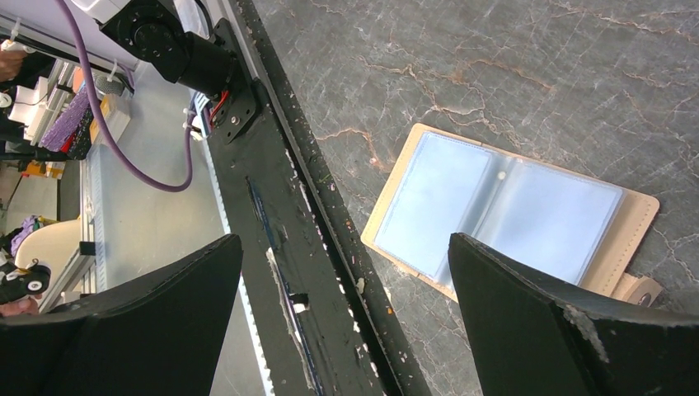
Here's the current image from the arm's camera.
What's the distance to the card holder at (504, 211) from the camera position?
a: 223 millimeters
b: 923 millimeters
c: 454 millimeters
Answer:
a
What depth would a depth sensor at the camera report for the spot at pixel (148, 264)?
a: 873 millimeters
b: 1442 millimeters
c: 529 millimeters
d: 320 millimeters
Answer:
c
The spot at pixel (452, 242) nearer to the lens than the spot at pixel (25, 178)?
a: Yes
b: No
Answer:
a
